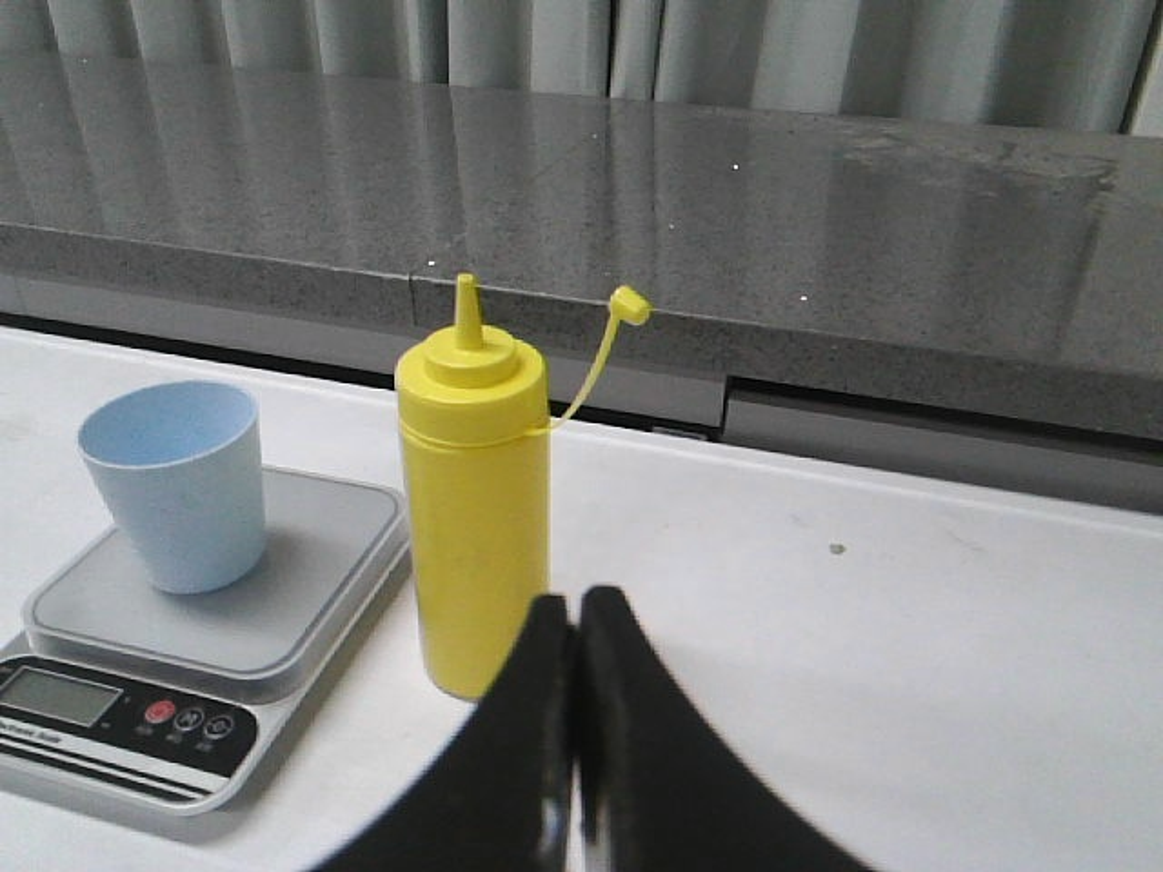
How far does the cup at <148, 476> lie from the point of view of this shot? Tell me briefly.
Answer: That's 0.378 m.
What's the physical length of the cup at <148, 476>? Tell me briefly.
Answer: I'd guess 0.099 m.
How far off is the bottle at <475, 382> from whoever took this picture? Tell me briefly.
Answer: About 0.349 m.
